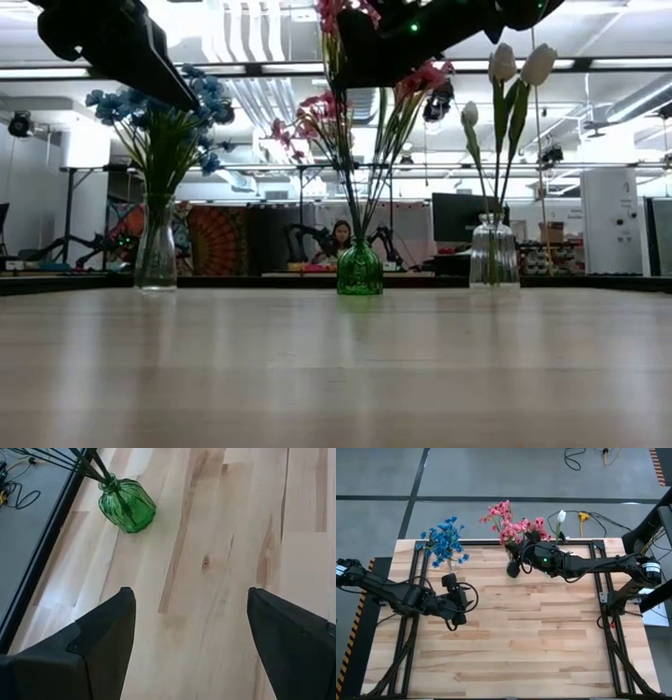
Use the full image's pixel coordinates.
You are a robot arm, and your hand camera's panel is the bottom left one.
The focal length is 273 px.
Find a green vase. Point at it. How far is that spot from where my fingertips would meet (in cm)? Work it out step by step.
Where the fingertips would meet: pixel (193, 599), depth ≈ 11.0 cm
Green vase: pixel (126, 504), depth ≈ 36.8 cm
Forward = object depth − fingertip depth = 36.8 − 11.0 = 25.8 cm
Right of the fingertips ≈ -6.6 cm
Down from the fingertips ≈ -8.2 cm
Total distance = √(forward² + right² + down²) = √(25.8² + (-6.6)² + (-8.2)²) = 27.9 cm
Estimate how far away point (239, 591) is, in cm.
29.9
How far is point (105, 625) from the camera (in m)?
0.072
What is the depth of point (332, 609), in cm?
25.3
